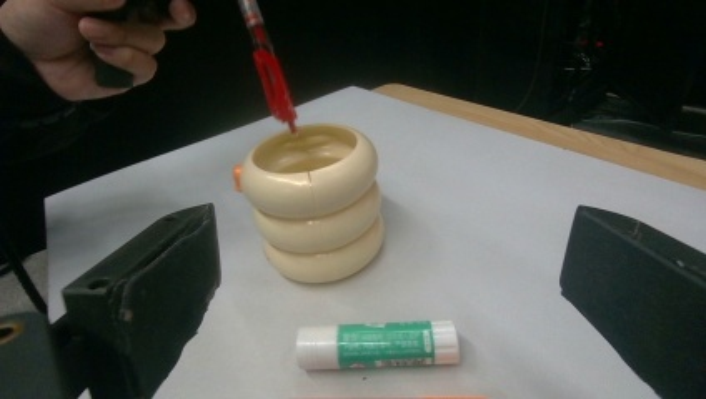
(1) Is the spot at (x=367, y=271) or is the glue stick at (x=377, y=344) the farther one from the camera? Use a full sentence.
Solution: Measured from the camera, the farther of the spot at (x=367, y=271) and the glue stick at (x=377, y=344) is the spot at (x=367, y=271).
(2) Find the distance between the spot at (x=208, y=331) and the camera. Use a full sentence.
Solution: Relative to the camera, the spot at (x=208, y=331) sits at a depth of 10.3 inches.
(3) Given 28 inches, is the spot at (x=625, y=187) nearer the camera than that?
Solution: Yes
